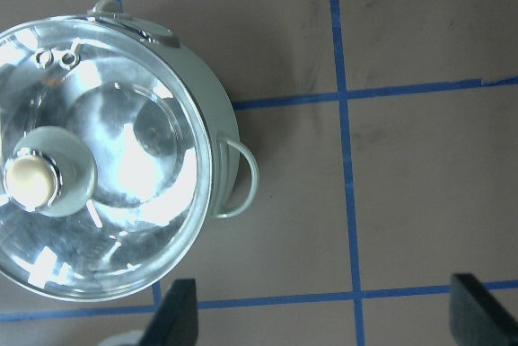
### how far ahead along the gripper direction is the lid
23.5 centimetres

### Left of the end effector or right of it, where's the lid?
left

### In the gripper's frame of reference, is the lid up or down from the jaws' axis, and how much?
1.5 centimetres up

